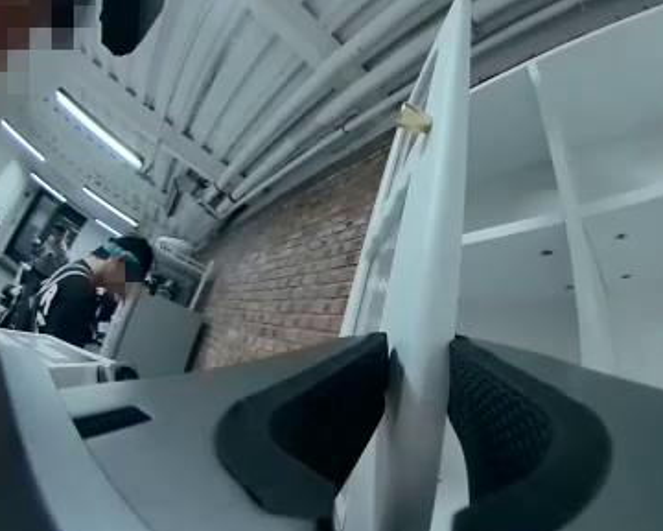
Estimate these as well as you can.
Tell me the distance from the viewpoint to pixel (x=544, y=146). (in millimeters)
420 mm

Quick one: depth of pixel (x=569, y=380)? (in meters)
0.06 m

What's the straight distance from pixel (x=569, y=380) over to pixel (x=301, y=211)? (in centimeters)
173 cm

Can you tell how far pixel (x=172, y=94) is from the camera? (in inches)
84 in

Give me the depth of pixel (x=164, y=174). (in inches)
137 in

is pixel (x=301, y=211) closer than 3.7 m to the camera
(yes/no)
Yes

